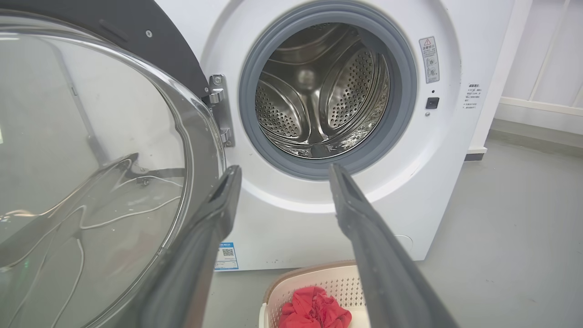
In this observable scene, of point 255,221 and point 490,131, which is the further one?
point 490,131

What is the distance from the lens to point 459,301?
55.8 centimetres

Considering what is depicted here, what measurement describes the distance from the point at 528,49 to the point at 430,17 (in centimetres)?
160.8

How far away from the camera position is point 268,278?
63.1 centimetres

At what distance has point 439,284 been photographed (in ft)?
1.971

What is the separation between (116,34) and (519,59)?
2042mm

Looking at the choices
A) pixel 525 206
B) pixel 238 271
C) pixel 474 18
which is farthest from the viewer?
pixel 525 206

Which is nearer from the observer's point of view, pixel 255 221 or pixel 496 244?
pixel 255 221

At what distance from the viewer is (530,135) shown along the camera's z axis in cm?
130.9

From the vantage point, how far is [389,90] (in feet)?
1.453

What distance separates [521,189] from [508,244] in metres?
0.409

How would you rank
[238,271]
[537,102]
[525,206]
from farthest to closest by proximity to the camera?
[537,102], [525,206], [238,271]

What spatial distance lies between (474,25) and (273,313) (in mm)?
651

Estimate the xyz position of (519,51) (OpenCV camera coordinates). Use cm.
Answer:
(143.8, -66.6, 131.4)

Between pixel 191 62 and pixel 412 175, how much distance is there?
485mm

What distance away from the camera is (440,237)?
744mm

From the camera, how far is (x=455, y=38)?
371mm

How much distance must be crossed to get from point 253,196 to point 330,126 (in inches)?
19.16

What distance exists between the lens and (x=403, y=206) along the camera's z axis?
1.755 ft

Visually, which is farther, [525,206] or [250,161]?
[525,206]

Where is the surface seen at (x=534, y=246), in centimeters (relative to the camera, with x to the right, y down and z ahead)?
(80.1, 29.4, 68.1)

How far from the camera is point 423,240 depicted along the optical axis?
59.8 centimetres

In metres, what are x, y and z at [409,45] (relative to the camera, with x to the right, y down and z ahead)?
(0.212, -0.199, 0.390)
